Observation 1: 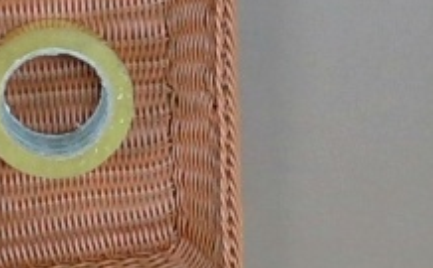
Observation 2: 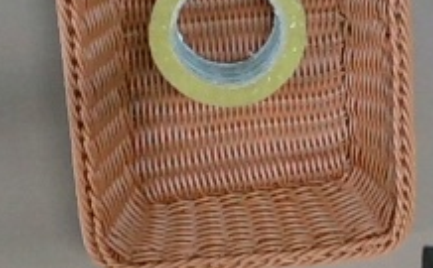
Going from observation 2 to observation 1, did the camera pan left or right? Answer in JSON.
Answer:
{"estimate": "right"}
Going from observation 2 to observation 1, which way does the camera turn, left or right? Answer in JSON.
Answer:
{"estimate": "right"}
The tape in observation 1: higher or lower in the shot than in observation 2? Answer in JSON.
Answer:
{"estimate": "lower"}
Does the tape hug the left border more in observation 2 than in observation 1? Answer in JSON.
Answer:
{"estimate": "no"}
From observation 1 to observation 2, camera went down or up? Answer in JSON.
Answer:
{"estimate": "down"}
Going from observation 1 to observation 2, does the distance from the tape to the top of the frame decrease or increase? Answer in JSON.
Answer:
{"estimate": "decrease"}
